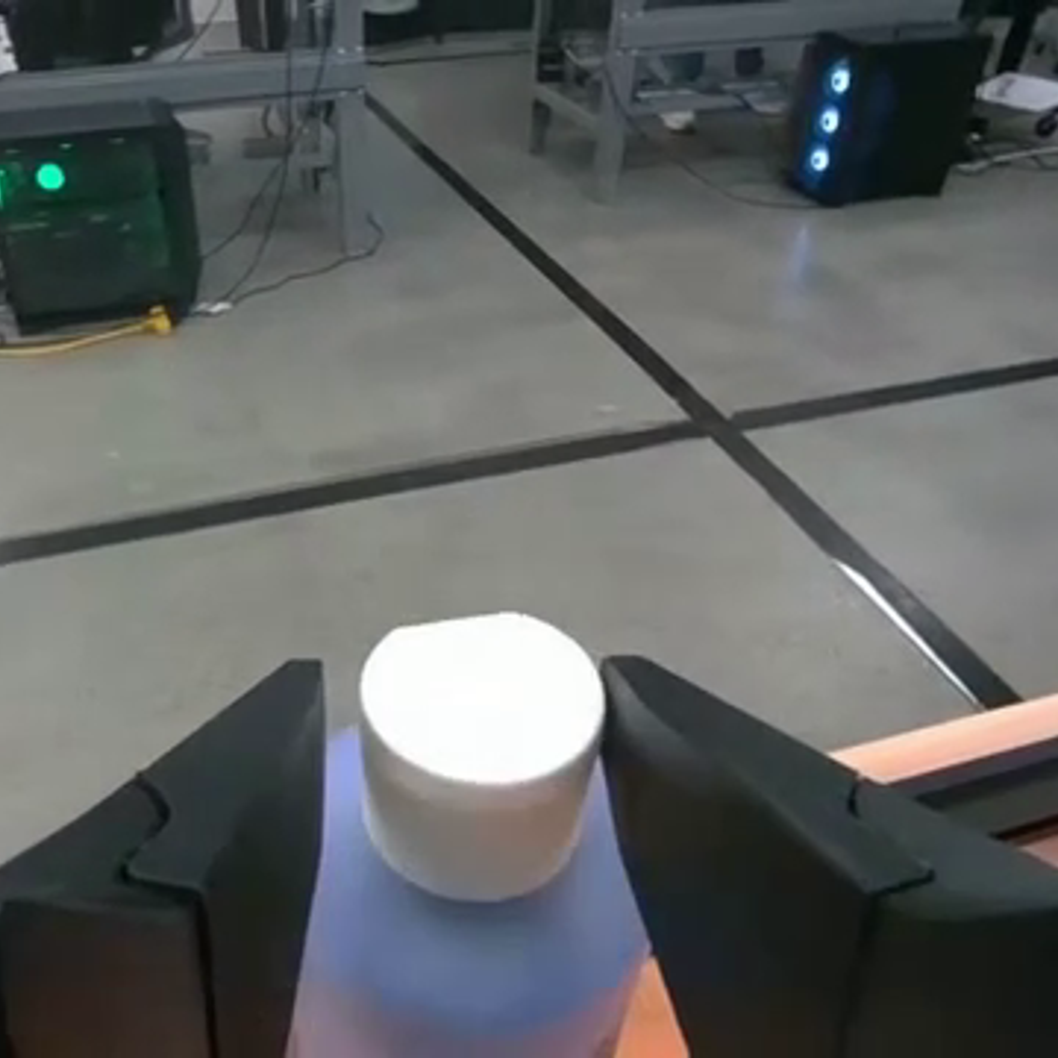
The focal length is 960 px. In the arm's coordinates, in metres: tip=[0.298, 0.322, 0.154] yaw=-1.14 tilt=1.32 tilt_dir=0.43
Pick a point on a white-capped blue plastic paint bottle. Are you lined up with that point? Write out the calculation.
White-capped blue plastic paint bottle: pixel (477, 809)
Where the gripper would land if lowered vertically: (475, 704)
Offset right in the picture ≈ -0.002 m
Offset up in the picture ≈ -0.018 m
Picture right, in the arm's axes = (cos(yaw), sin(yaw)) = (cos(-1.14), sin(-1.14)) = (0.418, -0.909)
Picture up, in the arm's axes = (-sin(yaw), cos(yaw)) = (0.909, 0.418)
Move = offset right × picture right + offset up × picture up = -0.002 × (0.418, -0.909) + (-0.018) × (0.909, 0.418) = (-0.017, -0.006) m
Target = tip + move = (0.298, 0.322) + (-0.017, -0.006) = (0.281, 0.316) m
Distance to move = √((-0.017)² + (-0.006)²) = 0.018 m
Lined up (within 0.02 m)? 0.018 < 0.02, so yes
